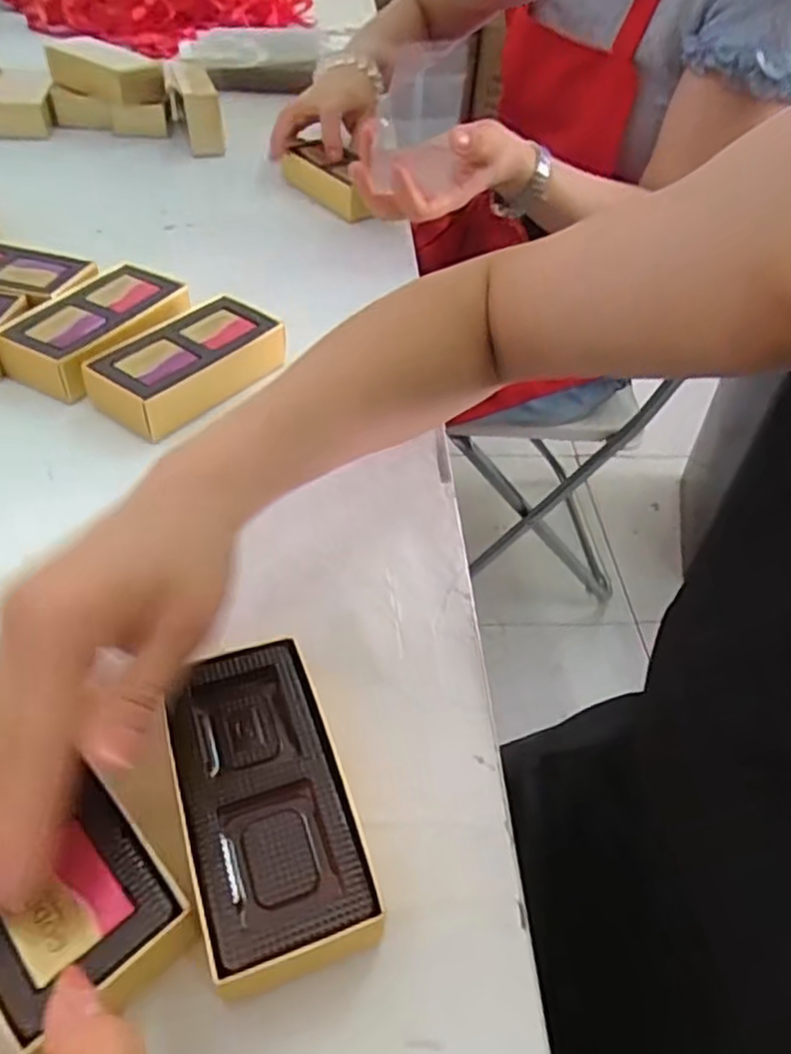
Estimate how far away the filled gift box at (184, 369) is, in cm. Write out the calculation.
Edges: (101, 413), (279, 321)
Real size: about 12.6 cm
Size in pixels = sqrt((279 - 101)^2 + (413 - 321)^2) = 200 px
Focal length: about 720 px
Depth = focal length * real size / size in pixels = 720 * 12.6 / 200 = 45.4 cm
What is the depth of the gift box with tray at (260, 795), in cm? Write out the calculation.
Edges: (211, 657), (298, 974)
Real size: about 12.1 cm
Size in pixels = sqrt((298 - 211)^2 + (974 - 657)^2) = 329 px
Depth = focal length * real size / size in pixels = 720 * 12.1 / 329 = 26.5 cm
